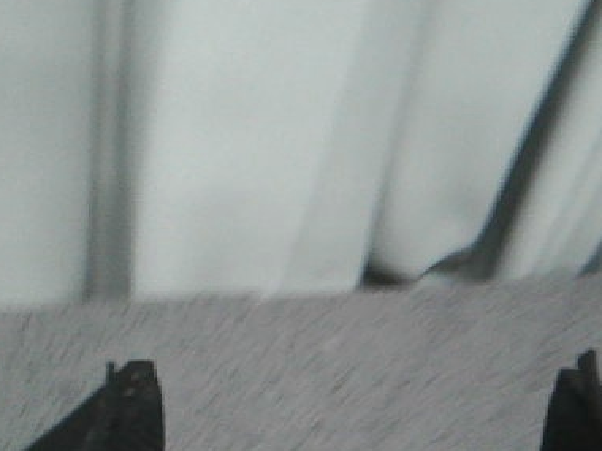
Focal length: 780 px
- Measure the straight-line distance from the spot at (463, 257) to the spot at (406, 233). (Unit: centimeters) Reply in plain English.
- Around 5.2 cm, point to point.
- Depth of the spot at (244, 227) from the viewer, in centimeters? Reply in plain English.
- Approximately 37.4 cm.
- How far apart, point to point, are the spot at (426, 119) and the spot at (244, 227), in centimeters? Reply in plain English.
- Roughly 12.3 cm in a straight line.
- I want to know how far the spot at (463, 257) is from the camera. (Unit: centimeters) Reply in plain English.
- Around 50.4 cm.
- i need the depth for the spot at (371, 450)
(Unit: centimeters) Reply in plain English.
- Around 36.2 cm.
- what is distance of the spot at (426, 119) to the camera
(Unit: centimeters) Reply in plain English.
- Roughly 42.4 cm from the viewpoint.
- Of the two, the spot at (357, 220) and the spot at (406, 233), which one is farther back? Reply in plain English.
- My answer is the spot at (406, 233).
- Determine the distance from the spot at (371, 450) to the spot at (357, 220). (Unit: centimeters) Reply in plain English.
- They're about 11.1 cm apart.
